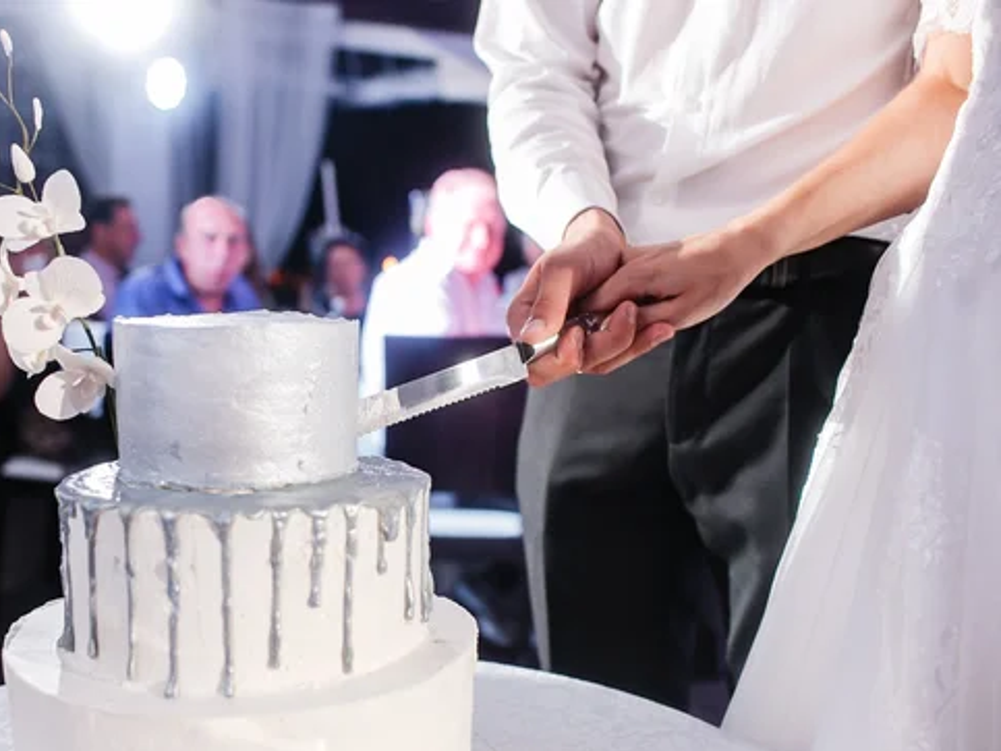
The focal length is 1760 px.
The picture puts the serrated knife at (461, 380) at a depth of 1.35 m.
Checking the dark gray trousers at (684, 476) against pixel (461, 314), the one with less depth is the dark gray trousers at (684, 476).
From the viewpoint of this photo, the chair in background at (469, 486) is 3.13 m away.
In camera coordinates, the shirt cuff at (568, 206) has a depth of 1.60 m.
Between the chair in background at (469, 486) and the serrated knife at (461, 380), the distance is 1.79 m.
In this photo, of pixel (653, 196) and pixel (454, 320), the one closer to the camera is pixel (653, 196).
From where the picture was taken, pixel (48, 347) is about 1.30 m away.
